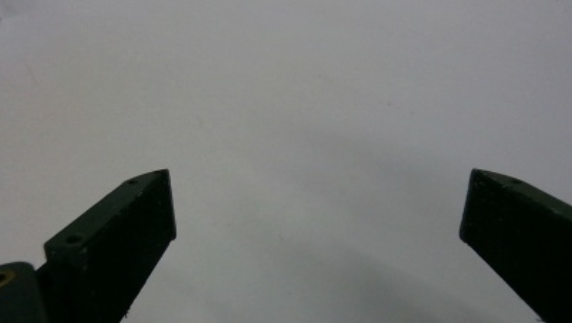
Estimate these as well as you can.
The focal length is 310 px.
**Question:** Please tell me whether pixel (330, 201) or pixel (468, 115) is farther from the camera.
**Answer:** Farther: pixel (468, 115)

**Question:** Is pixel (189, 312) farther from the camera than pixel (145, 76), or is it the other way around?
**Answer:** I'd go with pixel (145, 76).

**Question:** Is pixel (429, 88) out past 14 centimetres from the camera?
**Answer:** Yes

**Question:** whats closer to the camera pixel (468, 272) or pixel (185, 39)
**Answer:** Pixel (468, 272) is nearer the lens.

**Question:** So how far is pixel (185, 39) from pixel (468, 272)? Measure in cm.
**Answer:** Somewhere around 24.5 centimetres.

**Question:** If you measured straight from pixel (429, 88) to pixel (330, 201) with a ruler, what would you get? Measure in cm.
**Answer:** About 10.9 centimetres, straight-line.

